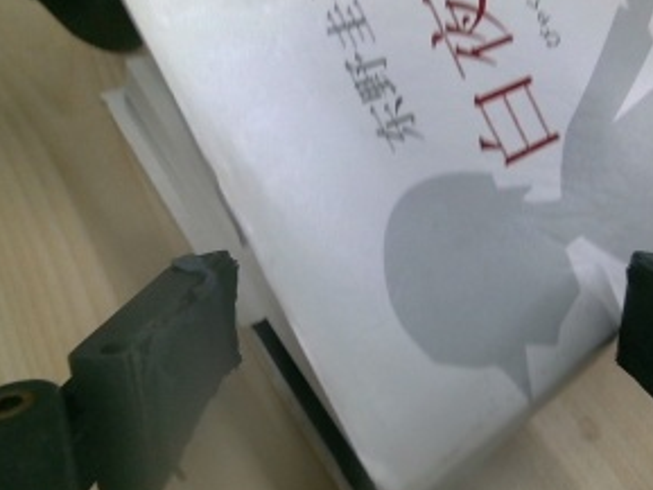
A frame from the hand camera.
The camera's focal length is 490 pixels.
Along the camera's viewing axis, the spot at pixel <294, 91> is 8.9 cm out.
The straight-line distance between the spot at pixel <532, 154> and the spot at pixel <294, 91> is 5.1 cm.
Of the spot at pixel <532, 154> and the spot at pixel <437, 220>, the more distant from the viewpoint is the spot at pixel <532, 154>.
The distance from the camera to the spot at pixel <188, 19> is 9.0 cm.
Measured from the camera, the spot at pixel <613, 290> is 8.8 cm away.
